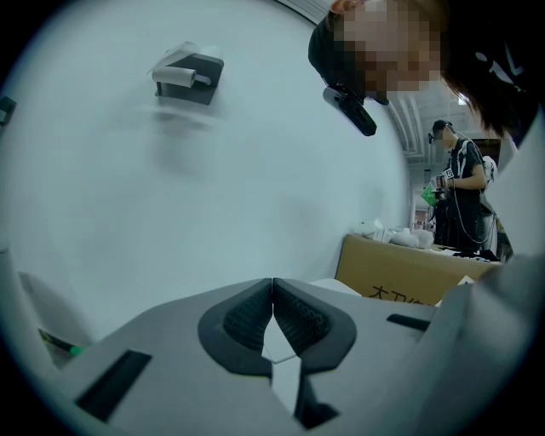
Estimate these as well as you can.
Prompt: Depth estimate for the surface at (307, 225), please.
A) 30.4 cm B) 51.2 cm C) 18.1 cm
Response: B

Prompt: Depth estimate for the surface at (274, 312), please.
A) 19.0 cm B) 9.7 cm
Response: B

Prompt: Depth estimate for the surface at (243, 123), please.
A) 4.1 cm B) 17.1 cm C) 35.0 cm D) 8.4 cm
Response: C

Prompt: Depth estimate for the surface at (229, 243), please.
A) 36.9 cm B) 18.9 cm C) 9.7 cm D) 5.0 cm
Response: A

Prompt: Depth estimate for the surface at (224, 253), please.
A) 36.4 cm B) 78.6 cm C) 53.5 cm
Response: A

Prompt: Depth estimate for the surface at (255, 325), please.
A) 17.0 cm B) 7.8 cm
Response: B

